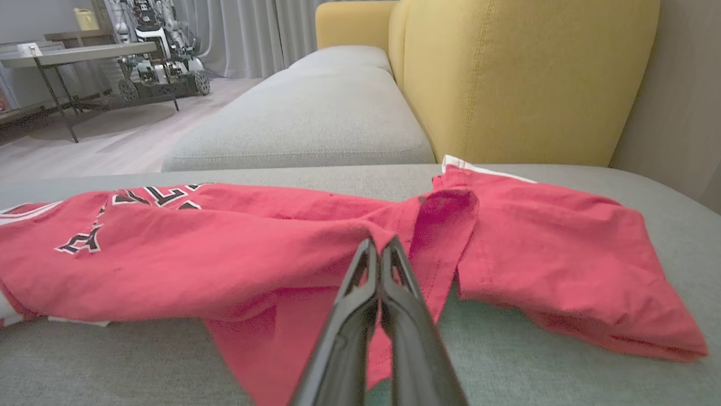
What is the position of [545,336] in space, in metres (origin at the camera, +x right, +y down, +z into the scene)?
(0.115, 0.083, 0.192)

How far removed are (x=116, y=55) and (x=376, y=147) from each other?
1.964 m

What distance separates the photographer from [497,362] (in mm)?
180

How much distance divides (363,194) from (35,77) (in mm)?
2740

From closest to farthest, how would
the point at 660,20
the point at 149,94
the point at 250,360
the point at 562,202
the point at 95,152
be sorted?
the point at 250,360
the point at 562,202
the point at 660,20
the point at 95,152
the point at 149,94

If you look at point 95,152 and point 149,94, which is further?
point 149,94

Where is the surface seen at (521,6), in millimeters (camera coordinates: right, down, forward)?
(221, -270, 409)

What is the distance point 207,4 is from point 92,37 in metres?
1.230

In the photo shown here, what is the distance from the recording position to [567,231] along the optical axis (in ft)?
0.711

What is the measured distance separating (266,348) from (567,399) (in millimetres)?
161

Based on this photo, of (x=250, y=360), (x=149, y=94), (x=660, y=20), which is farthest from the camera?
(x=149, y=94)

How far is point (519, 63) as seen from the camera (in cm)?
44.4

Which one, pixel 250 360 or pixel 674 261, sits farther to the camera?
pixel 674 261

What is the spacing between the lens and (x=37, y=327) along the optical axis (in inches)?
8.46

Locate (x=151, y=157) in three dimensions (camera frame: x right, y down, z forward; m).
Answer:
(-0.992, -0.215, 1.525)

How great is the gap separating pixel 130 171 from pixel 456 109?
1.458m

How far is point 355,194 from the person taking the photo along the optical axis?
0.345m

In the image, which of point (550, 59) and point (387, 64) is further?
point (387, 64)

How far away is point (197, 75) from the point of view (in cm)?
269.6

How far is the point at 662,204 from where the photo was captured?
0.344 m

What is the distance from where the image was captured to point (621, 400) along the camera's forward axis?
15.8 centimetres

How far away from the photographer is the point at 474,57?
0.459m

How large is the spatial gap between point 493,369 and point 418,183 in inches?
8.74
